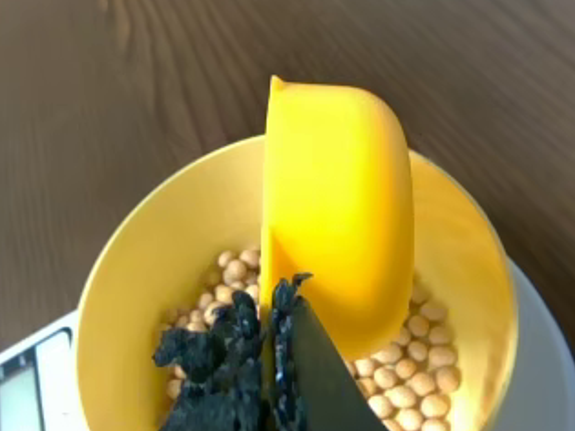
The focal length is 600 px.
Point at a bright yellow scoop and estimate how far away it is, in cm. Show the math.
Pixel: (336, 174)
Endpoints: (264, 215), (413, 220)
Size in pixels = √((413 - 264)² + (220 - 215)²) = 149 px
True size ≈ 2.9 cm
Depth = focal length · true size / size in pixels = 600 · 2.9 / 149 = 11.7 cm
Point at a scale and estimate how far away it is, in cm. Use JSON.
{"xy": [11, 404], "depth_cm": 23.1}
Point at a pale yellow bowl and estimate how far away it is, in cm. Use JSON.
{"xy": [194, 220], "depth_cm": 20.5}
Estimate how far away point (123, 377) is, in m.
0.174
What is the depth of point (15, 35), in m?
0.470
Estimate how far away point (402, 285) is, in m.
0.113
